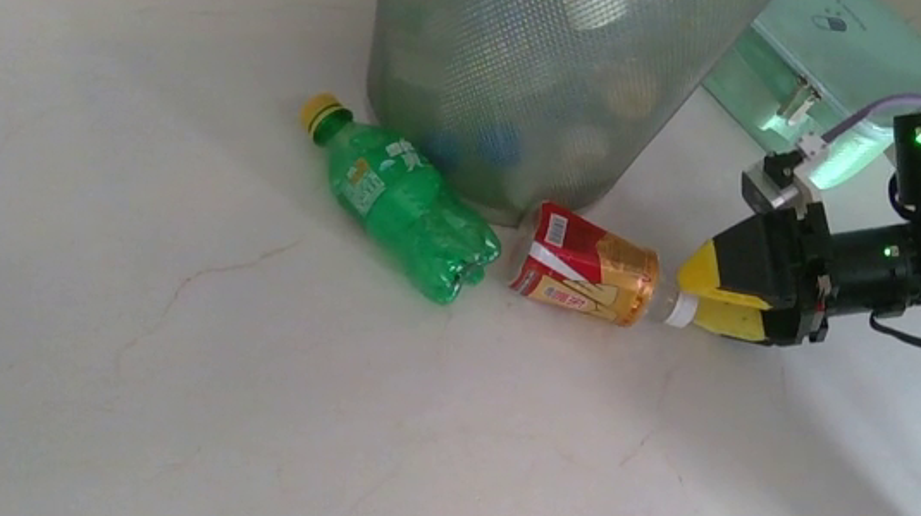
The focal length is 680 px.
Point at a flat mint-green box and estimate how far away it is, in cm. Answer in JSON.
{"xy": [835, 50], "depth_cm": 62.9}
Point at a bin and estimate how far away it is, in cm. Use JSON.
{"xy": [558, 67], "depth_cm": 36.9}
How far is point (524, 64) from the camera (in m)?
0.369
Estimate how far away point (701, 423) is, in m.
0.477
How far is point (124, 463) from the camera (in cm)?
33.9
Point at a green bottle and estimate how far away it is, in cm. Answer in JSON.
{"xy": [395, 195], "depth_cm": 41.4}
